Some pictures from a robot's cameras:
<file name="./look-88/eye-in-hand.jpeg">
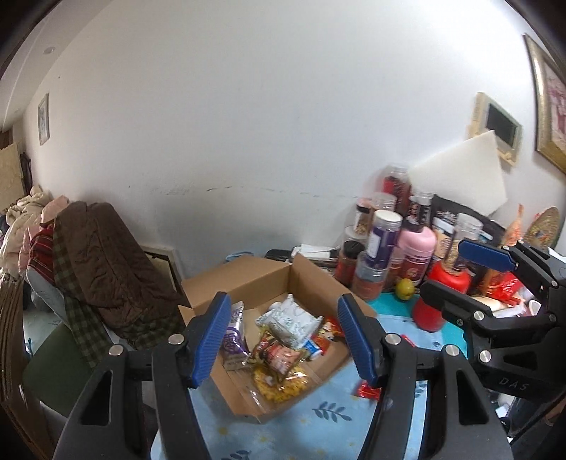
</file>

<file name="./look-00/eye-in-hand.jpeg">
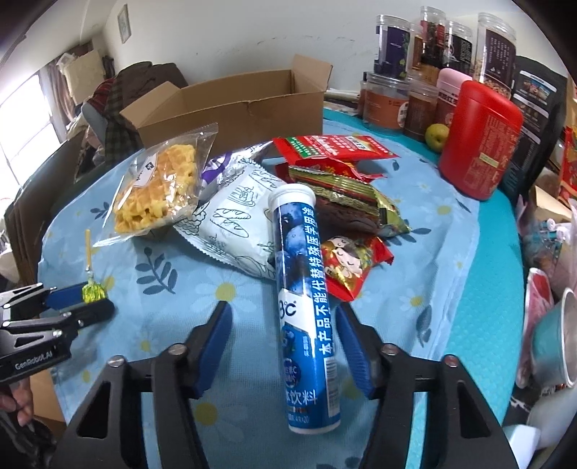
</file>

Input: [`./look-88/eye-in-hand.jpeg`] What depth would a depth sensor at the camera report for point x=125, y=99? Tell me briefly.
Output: Close to 0.545 m.
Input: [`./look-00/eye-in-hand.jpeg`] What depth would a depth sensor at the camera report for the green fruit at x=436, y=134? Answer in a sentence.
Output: It's about 0.275 m away.
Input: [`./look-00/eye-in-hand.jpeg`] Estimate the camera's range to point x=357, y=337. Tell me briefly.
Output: 0.085 m, roughly.
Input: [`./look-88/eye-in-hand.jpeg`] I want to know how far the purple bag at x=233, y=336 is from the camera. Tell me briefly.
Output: 0.350 m.
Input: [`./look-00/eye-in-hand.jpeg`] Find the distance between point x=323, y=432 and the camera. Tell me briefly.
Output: Around 0.079 m.
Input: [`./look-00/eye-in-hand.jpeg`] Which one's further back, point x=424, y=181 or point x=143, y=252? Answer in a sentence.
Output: That would be point x=424, y=181.
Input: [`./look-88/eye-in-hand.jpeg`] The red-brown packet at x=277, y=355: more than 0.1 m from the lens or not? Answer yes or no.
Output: yes
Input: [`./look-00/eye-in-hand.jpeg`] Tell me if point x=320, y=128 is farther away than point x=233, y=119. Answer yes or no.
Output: yes
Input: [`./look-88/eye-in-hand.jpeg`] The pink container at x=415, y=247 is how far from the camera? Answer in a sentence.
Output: The depth is 0.469 m.
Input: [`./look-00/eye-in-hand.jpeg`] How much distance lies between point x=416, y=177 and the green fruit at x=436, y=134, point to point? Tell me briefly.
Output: ~0.134 m
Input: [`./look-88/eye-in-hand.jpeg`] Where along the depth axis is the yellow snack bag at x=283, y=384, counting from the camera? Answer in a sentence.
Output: That's 0.299 m.
